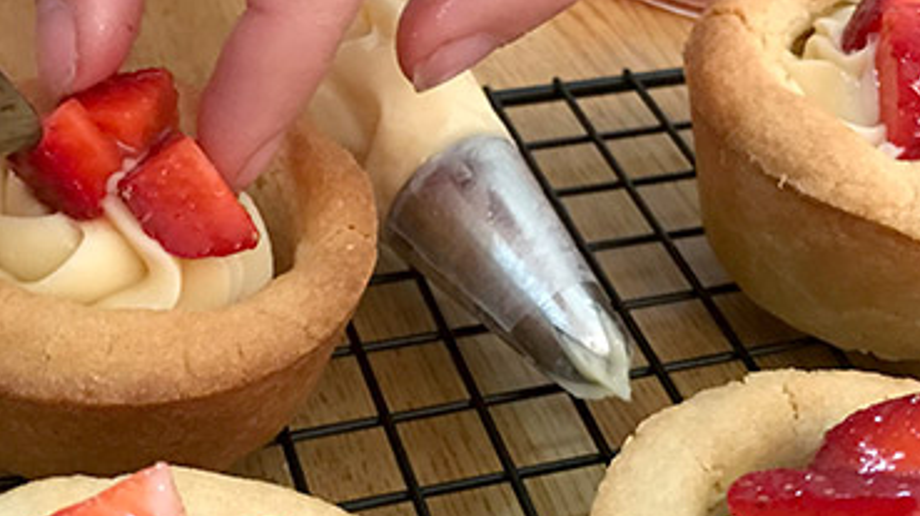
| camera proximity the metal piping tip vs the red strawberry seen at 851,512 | the red strawberry |
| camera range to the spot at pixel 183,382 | 28.0 centimetres |
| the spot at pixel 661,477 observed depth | 27.7 centimetres |
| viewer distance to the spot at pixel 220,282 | 30.2 centimetres |
